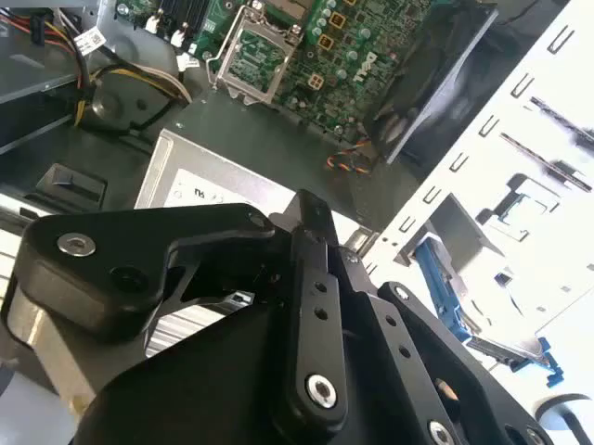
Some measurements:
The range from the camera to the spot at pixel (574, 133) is 34.8 cm.
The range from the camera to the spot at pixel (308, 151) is 29.5 cm.
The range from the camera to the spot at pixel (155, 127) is 35.4 cm.
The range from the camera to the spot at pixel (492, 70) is 18.3 cm.
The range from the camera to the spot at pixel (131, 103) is 34.2 cm.
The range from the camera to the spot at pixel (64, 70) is 27.7 cm.
